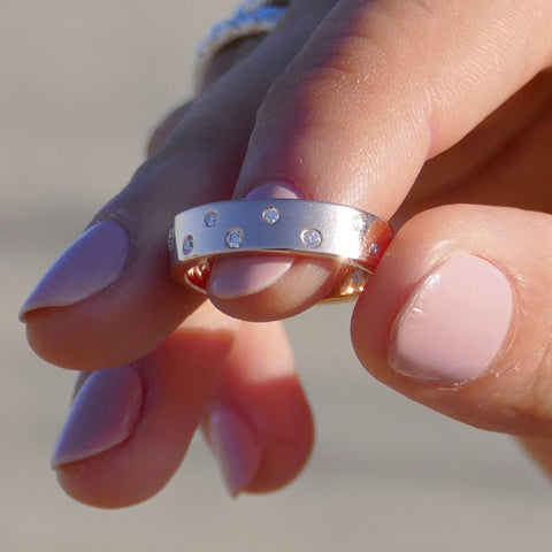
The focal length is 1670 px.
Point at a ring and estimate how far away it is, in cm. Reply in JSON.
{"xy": [278, 238], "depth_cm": 15.6}
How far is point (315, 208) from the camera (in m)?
0.156
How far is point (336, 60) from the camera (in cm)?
17.2
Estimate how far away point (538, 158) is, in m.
0.212
